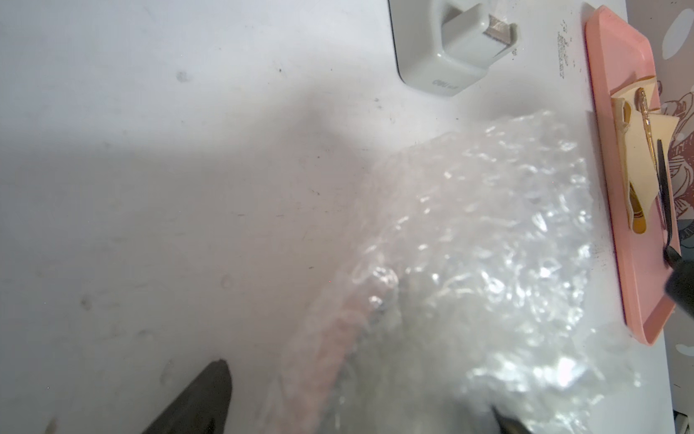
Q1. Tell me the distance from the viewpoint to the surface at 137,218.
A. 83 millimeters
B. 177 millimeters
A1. A.

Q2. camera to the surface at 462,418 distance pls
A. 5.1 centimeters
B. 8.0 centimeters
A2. B.

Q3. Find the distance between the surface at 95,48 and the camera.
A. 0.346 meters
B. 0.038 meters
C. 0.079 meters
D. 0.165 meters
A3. C.

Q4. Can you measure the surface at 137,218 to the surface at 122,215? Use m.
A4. 0.004 meters

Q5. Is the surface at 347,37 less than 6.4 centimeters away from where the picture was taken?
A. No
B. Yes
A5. A.

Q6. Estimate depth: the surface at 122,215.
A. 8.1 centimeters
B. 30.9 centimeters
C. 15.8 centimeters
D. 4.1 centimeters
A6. A.

